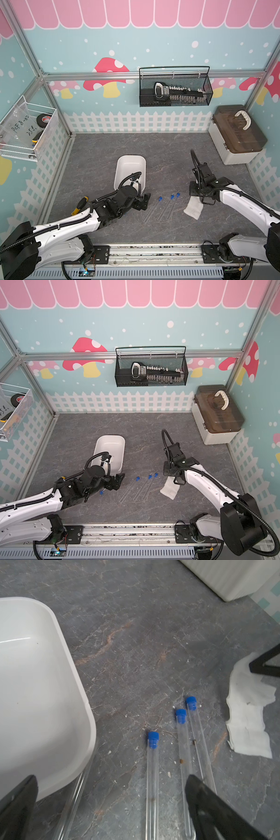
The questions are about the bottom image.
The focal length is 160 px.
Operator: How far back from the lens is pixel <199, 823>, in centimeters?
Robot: 9.1
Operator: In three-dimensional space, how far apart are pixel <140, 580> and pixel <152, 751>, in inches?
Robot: 16.4
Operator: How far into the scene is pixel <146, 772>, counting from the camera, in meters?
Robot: 0.223
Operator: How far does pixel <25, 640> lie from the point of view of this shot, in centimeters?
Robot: 22.5
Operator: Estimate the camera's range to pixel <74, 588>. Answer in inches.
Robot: 13.0
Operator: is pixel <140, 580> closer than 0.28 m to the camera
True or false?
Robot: False.
